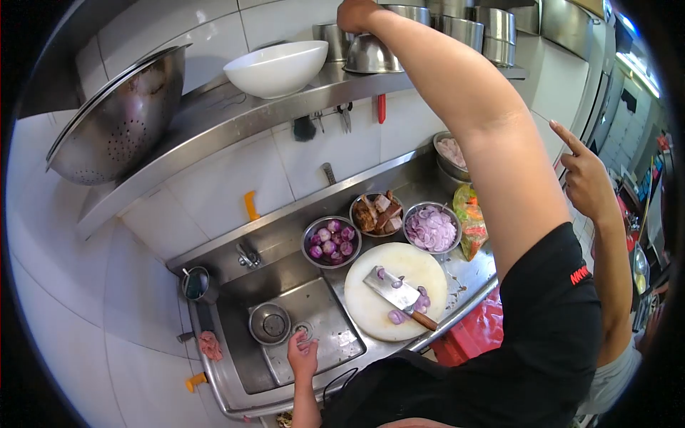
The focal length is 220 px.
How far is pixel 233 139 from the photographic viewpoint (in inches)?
11.43

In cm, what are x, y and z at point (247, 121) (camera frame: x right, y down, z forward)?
(-14.1, -11.9, 28.7)

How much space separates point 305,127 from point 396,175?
0.557 m

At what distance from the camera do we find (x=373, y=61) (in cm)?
35.1

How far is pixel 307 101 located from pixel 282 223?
2.392 feet

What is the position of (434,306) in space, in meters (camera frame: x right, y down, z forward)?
(0.306, 0.348, 0.631)

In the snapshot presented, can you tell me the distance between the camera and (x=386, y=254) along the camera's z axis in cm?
78.3

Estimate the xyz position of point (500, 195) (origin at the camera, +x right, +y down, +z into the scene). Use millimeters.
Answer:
(134, -6, 154)

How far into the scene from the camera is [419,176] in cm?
107.7

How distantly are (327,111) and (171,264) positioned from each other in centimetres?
89.5

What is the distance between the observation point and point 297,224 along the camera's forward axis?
1000mm

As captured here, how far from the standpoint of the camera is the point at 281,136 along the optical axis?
663mm

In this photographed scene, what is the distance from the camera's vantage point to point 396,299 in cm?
67.1

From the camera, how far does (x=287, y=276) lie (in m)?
1.082

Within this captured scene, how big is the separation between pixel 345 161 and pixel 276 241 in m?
0.458

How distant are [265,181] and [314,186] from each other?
0.205m

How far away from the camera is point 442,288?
0.663 meters

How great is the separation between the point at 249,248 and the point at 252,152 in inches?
16.63
